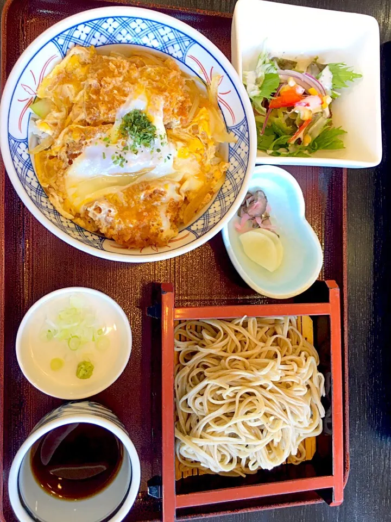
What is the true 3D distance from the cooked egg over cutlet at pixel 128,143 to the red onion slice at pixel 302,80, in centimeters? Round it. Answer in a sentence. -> The distance of the cooked egg over cutlet at pixel 128,143 from the red onion slice at pixel 302,80 is about 16 cm.
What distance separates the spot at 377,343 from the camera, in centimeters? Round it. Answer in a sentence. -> Along the camera's viewing axis, the spot at 377,343 is 45 cm out.
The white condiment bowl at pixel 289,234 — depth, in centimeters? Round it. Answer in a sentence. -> Measured from the camera, the white condiment bowl at pixel 289,234 is 42 cm away.
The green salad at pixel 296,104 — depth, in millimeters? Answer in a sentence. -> In camera coordinates, the green salad at pixel 296,104 has a depth of 414 mm.
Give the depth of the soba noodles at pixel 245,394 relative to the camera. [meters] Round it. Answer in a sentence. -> Relative to the camera, the soba noodles at pixel 245,394 sits at a depth of 0.40 m.
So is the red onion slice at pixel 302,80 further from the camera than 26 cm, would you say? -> yes
